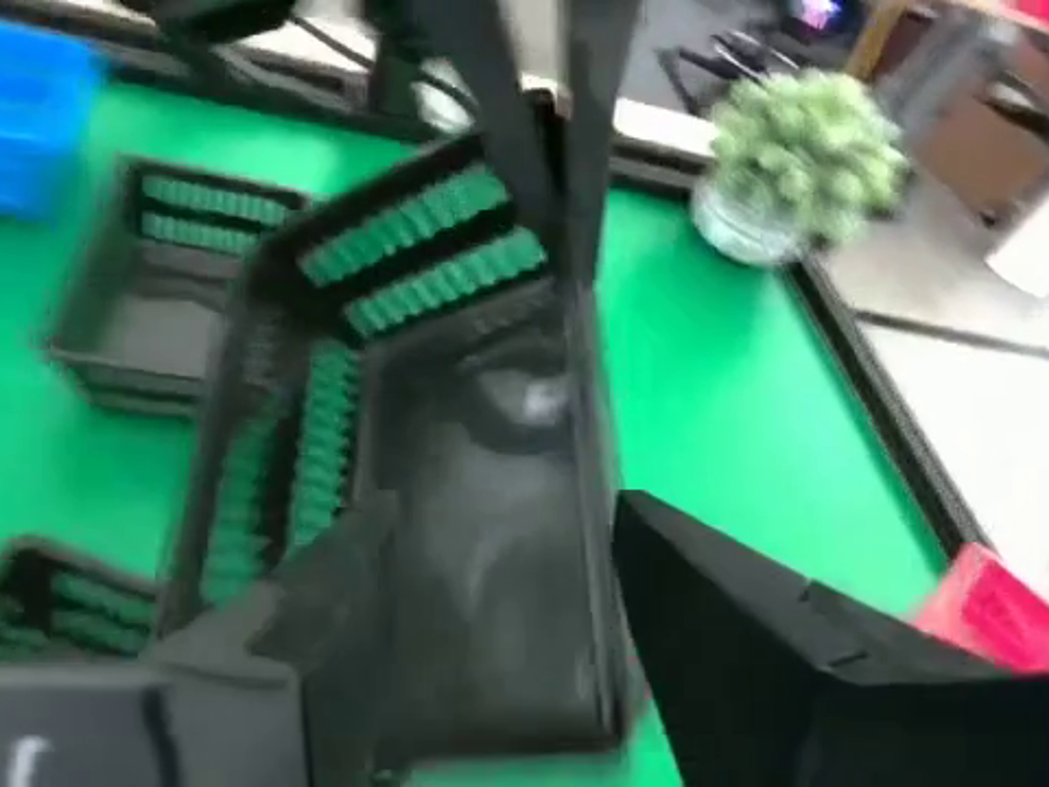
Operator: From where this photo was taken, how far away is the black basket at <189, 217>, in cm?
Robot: Approx. 40.6 cm
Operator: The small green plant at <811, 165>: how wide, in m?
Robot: Approx. 0.139 m
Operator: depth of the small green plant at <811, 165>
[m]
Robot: Approx. 0.498 m
